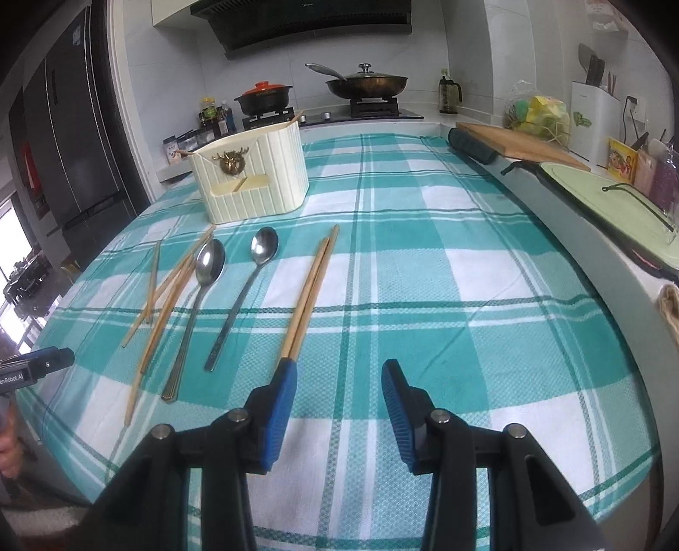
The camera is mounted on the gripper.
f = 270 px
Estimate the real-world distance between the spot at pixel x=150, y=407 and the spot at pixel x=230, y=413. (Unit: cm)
approx 15 cm

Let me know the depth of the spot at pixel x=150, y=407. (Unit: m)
About 0.15 m from the camera.

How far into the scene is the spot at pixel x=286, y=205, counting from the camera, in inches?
I'd estimate 15 in.

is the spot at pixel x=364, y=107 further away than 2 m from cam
no

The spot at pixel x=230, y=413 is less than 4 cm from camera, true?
no

